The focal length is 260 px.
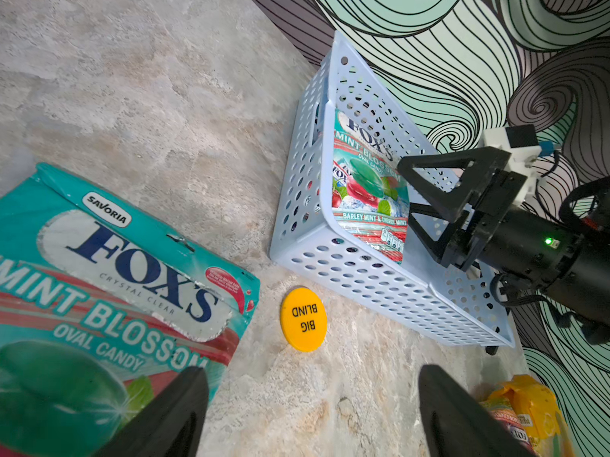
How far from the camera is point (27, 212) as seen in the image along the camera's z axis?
12.5 centimetres

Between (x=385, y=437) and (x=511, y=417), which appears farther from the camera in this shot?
(x=511, y=417)

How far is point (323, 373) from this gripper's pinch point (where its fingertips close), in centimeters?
13.6

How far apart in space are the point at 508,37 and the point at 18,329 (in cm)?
59.9

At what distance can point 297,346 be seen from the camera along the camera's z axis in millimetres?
205

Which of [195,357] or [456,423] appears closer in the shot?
[456,423]

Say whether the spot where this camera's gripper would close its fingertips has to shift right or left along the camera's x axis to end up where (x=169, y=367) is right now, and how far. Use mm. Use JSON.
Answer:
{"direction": "left", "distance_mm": 72}

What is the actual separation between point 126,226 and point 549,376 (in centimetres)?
97.9

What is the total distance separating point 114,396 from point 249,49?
33.8cm

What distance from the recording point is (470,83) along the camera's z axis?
44.2cm

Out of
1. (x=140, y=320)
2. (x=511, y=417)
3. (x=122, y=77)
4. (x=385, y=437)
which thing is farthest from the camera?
(x=511, y=417)

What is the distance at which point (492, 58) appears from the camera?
0.410 metres

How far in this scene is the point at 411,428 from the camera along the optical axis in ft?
0.861

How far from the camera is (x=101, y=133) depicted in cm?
17.1

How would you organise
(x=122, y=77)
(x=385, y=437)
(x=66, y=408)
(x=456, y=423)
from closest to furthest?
(x=456, y=423) < (x=66, y=408) < (x=122, y=77) < (x=385, y=437)

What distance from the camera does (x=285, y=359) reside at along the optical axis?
197 millimetres

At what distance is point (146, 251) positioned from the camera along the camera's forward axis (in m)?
0.150

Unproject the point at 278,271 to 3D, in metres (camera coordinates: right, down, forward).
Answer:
(-0.022, 0.035, 0.223)

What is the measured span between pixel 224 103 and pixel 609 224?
0.348 m

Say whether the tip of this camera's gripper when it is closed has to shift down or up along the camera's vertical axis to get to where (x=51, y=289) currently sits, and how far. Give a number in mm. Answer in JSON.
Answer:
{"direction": "up", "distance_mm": 27}

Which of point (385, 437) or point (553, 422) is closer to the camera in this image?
point (385, 437)

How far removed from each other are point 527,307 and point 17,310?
1.018m

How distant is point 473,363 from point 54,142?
1.854ft

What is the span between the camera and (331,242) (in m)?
0.180

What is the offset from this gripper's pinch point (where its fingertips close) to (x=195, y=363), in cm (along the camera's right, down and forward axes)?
(-6.3, 1.7, 4.7)

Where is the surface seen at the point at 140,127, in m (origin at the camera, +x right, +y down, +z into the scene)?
(-0.118, -0.069, 0.190)

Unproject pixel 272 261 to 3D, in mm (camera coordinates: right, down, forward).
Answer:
(-28, 27, 222)
